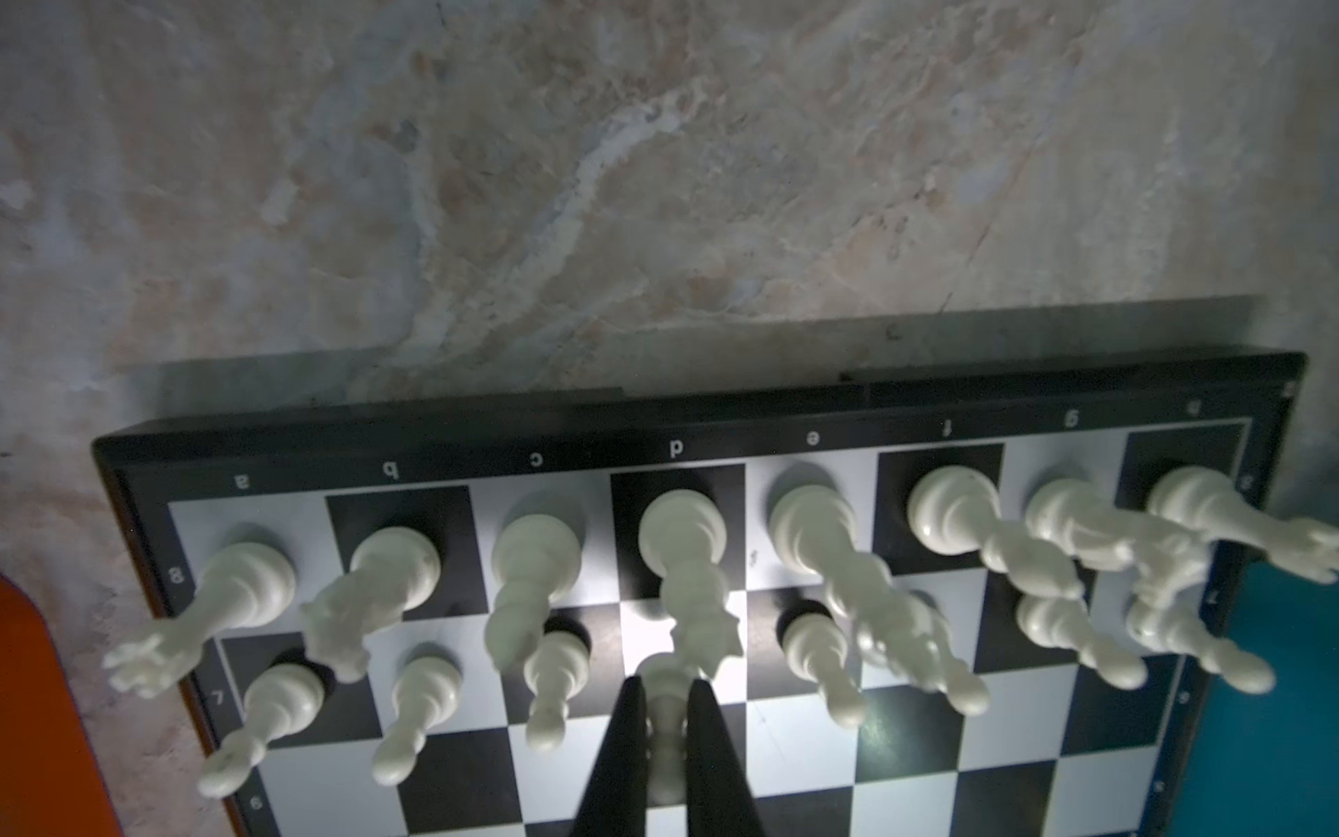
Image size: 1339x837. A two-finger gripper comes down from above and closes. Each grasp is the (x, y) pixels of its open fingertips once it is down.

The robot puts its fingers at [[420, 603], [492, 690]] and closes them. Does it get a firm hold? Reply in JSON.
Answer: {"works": false, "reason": "slips"}

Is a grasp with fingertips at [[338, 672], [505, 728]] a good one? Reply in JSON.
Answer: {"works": true}

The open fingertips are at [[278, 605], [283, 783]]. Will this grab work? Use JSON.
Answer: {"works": false, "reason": "blocked"}

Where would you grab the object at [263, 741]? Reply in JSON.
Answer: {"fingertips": [[169, 668], [384, 728]]}

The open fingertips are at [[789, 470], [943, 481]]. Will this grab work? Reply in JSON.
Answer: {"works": false, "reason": "slips"}

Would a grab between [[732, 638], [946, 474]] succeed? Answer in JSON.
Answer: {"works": true}

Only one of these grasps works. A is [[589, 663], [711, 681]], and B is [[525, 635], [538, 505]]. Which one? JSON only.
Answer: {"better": "B", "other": "misses"}

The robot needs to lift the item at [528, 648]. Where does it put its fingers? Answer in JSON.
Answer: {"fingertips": [[467, 550], [603, 579]]}

